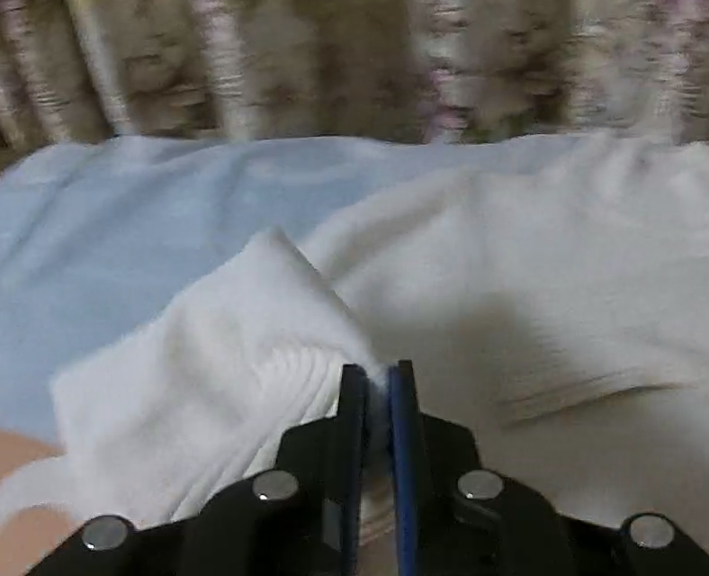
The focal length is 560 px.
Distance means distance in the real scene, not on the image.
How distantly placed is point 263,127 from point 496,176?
28.7cm

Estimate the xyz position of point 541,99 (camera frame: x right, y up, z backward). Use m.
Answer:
(0.209, 0.208, -0.569)

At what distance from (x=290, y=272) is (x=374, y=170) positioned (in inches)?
7.58

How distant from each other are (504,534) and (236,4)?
463 millimetres

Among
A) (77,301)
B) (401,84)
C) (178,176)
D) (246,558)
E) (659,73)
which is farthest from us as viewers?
(401,84)

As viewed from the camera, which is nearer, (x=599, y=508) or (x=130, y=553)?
(x=130, y=553)

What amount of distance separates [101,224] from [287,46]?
264mm

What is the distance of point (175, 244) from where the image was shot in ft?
0.996

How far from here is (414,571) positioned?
69 mm

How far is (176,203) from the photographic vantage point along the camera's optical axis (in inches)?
12.71

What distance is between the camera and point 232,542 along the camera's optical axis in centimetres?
6.8

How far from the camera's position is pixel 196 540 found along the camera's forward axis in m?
0.067

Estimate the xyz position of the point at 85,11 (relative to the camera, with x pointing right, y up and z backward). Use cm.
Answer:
(-28.2, 27.8, -47.1)

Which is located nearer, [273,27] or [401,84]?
[273,27]

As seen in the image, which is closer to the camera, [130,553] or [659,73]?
[130,553]

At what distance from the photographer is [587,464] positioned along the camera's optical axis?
19.6 centimetres

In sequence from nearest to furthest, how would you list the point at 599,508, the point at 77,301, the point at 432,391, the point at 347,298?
the point at 599,508 → the point at 432,391 → the point at 347,298 → the point at 77,301

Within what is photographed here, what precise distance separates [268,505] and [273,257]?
9.4 cm

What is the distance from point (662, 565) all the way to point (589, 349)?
18.3 cm

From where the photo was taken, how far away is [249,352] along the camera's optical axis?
139mm

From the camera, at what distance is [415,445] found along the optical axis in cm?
9.3

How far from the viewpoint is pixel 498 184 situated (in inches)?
11.99

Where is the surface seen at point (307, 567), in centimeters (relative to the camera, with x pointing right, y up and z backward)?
(-0.7, -3.9, -6.9)
